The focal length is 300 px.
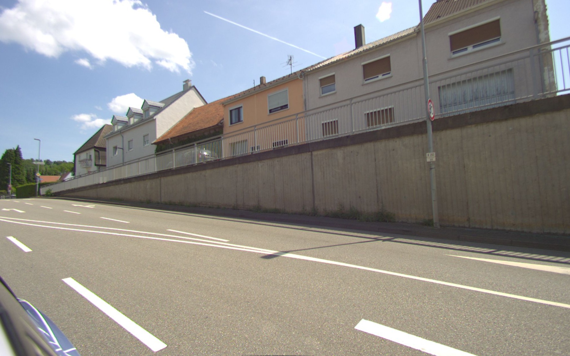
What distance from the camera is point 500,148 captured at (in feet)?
24.6

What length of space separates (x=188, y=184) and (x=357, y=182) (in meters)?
10.4

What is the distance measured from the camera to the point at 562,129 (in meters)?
6.76

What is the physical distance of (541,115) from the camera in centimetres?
699

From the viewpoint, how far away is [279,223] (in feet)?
34.8

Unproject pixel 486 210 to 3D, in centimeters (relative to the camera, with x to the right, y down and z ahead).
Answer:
(532, 83, 765)

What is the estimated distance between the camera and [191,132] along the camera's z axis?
93.9 feet

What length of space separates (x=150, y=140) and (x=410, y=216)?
31756 mm

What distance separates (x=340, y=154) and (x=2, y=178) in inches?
3895

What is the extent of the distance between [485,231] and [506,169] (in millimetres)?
1590

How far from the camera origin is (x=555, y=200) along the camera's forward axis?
22.3 feet

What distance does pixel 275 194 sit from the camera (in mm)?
12525

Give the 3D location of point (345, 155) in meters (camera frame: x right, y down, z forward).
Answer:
(2.28, -0.74, 10.37)

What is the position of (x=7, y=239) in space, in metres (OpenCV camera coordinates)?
(-7.61, 1.71, 8.27)

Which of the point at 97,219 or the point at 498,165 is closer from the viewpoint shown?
the point at 498,165

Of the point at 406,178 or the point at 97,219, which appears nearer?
the point at 406,178

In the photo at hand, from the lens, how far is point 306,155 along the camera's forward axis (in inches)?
452

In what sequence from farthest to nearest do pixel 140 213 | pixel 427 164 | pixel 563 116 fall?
pixel 140 213 → pixel 427 164 → pixel 563 116

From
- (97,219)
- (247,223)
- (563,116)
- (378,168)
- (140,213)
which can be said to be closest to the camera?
(563,116)

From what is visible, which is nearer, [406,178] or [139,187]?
[406,178]

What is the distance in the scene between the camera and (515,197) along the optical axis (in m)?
7.28

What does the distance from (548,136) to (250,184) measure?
10209mm

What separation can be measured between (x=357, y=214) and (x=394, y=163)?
2027mm
